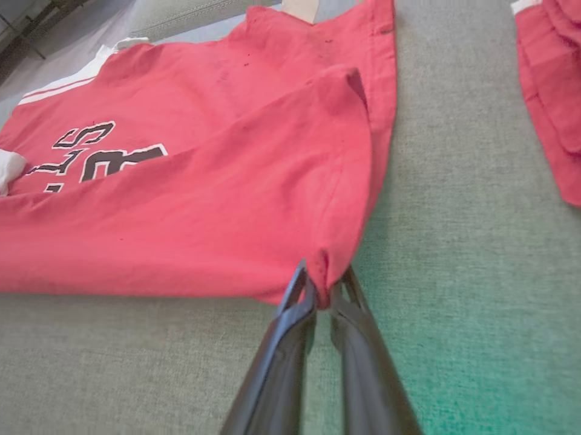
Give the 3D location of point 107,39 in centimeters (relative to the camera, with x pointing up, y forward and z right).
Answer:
(91.7, 166.8, -93.9)

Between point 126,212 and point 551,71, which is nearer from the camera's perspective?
point 551,71

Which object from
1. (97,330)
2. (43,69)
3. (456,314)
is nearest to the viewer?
(456,314)

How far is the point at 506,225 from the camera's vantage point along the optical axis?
4.29 inches

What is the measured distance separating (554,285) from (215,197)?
0.500 ft

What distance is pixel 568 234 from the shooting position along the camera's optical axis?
0.099m

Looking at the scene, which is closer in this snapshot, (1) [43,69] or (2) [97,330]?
(2) [97,330]

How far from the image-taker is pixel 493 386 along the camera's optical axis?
0.286 ft

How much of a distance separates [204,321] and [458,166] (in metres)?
0.134

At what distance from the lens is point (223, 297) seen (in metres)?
0.138

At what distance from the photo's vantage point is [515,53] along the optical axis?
151mm

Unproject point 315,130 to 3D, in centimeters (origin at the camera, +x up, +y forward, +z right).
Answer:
(4.4, 15.3, 1.3)

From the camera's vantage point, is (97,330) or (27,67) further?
(27,67)

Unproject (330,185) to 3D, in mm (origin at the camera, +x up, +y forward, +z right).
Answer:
(13, 125, 17)

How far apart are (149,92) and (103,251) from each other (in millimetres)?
150

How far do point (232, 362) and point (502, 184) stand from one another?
0.136m

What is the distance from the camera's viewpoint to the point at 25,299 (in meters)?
0.189

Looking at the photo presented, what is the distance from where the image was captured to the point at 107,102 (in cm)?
27.6

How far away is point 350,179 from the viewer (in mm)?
119

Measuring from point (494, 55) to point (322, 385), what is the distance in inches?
7.37

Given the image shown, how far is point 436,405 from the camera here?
0.299ft

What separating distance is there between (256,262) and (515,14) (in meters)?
0.198

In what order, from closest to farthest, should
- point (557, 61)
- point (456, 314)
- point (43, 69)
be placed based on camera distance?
1. point (456, 314)
2. point (557, 61)
3. point (43, 69)
